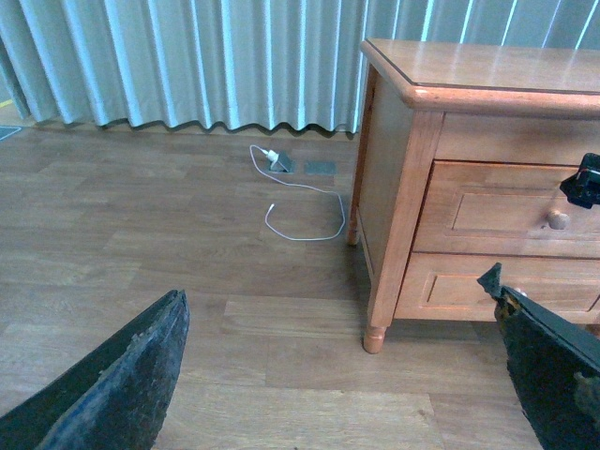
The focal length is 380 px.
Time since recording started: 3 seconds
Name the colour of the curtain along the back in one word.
Blue
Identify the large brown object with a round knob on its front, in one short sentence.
It is a wooden cabinet with drawers.
Guess how far the white plug at (273, 156) is from the lens. [cm] A rough figure will do.
147 centimetres
Could you estimate how far the spot at (406, 279) is from the camera (cm)? A rough figure will do.
60 centimetres
Depth estimate for the spot at (58, 236), please. [cm] A rough figure will do.
103 centimetres
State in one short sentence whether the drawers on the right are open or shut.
The drawers are shut.
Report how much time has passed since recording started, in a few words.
3 seconds
